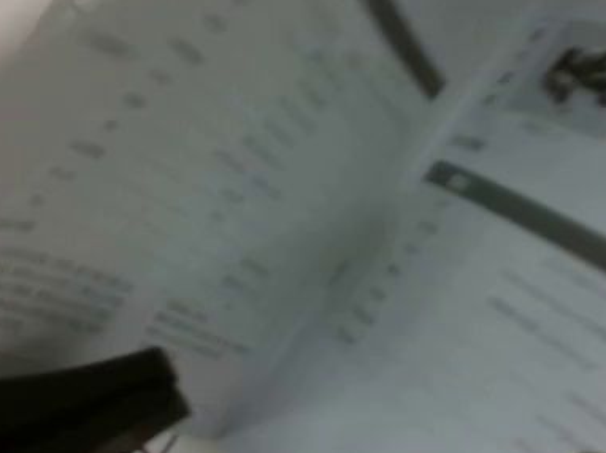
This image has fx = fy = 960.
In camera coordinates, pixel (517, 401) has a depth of 9.5 in.
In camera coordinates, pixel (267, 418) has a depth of 12.2 in.
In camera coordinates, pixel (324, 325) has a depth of 12.4 in.
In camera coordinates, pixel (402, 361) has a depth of 10.9 in.
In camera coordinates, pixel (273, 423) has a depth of 12.0 in.
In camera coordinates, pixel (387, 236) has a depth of 12.5 in.
